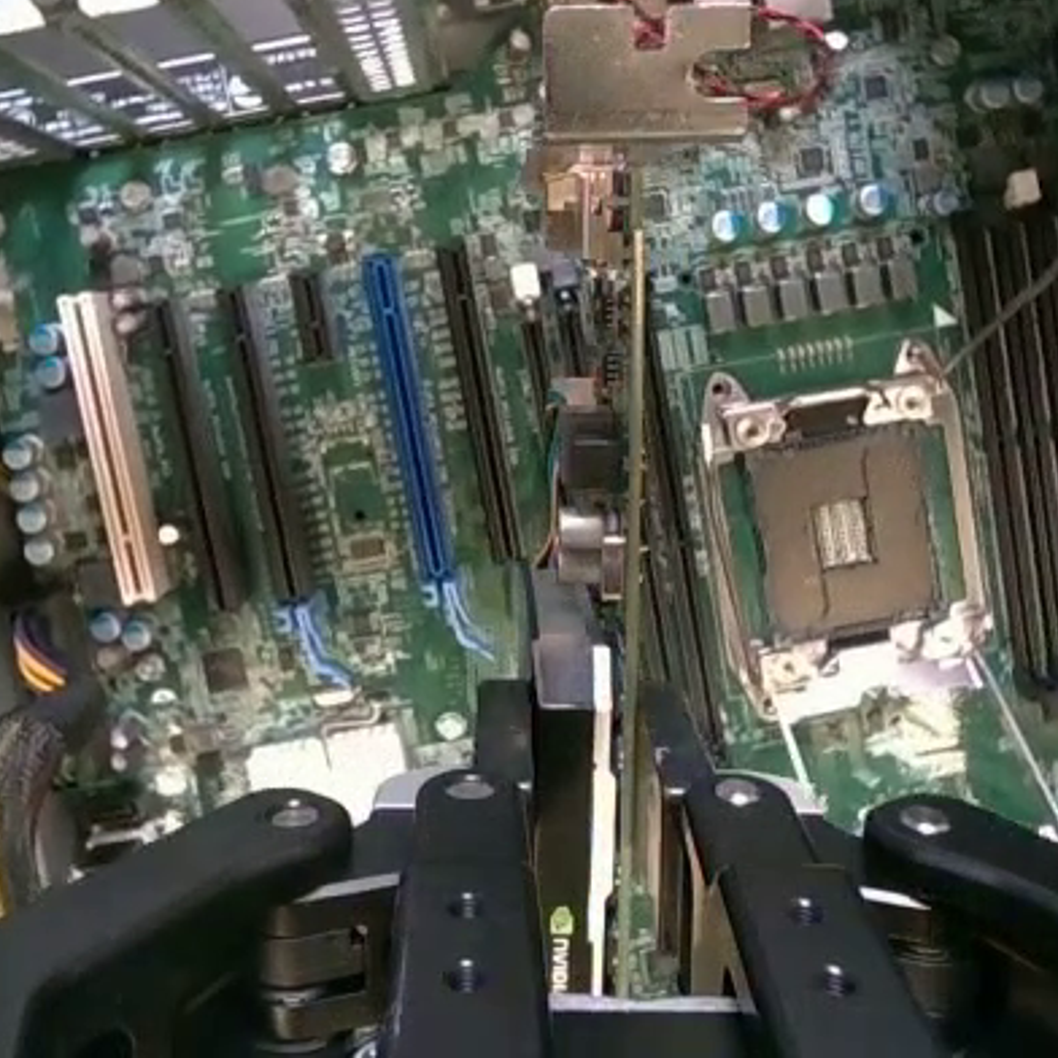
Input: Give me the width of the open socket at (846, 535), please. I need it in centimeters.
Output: about 7.6 cm
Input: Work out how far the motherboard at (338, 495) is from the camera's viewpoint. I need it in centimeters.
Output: about 30.2 cm
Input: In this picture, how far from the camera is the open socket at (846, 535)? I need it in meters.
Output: about 0.303 m
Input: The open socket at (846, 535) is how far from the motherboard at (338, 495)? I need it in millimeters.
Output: about 145 mm
